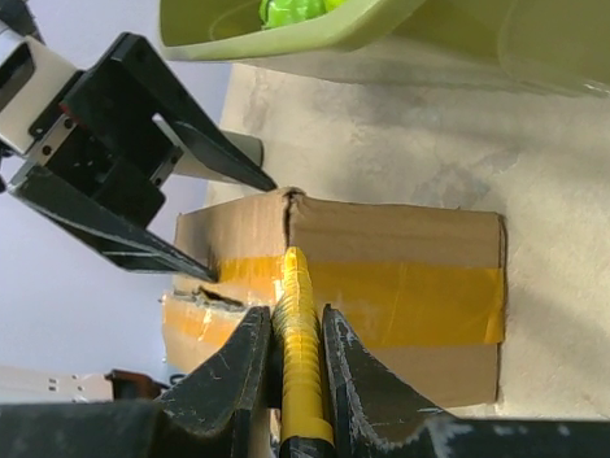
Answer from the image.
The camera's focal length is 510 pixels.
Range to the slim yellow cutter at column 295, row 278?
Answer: ~0.157 metres.
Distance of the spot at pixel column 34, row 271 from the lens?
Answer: ~0.787 metres.
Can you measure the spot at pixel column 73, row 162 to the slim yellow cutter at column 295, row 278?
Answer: ~0.218 metres.
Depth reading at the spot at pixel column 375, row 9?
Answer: ~0.130 metres.
